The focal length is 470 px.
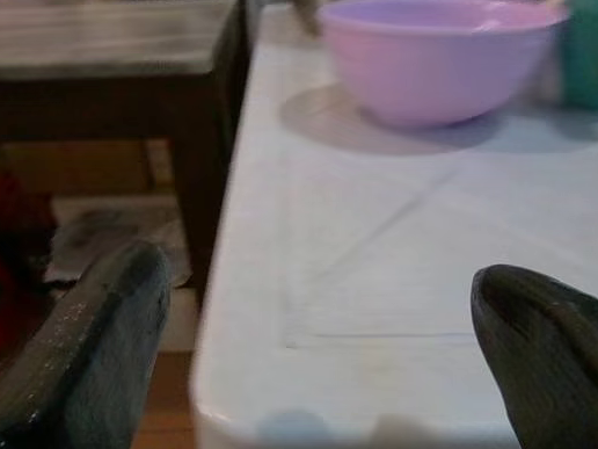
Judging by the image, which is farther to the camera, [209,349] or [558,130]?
[558,130]

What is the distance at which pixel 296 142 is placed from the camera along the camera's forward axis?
0.942 ft

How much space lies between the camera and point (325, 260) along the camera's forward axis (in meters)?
0.185

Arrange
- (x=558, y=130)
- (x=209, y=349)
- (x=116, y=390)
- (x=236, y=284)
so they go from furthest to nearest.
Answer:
(x=558, y=130) > (x=236, y=284) > (x=209, y=349) > (x=116, y=390)

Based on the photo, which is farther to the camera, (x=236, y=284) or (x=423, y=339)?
(x=236, y=284)

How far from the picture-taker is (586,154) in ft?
0.879

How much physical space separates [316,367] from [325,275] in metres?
0.045

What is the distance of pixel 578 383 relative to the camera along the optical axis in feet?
0.218

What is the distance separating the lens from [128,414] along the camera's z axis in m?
0.076

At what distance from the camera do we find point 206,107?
1.642ft

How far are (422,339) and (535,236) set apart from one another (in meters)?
0.085

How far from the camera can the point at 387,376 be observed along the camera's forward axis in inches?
5.39

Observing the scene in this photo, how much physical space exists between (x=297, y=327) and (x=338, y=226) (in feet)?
0.210

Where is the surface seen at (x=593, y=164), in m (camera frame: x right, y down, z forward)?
(0.160, -0.033, 0.258)

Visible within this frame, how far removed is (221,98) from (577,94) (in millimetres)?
340

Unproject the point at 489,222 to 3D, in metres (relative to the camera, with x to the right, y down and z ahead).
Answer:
(0.084, -0.001, 0.209)

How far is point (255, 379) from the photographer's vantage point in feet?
0.444
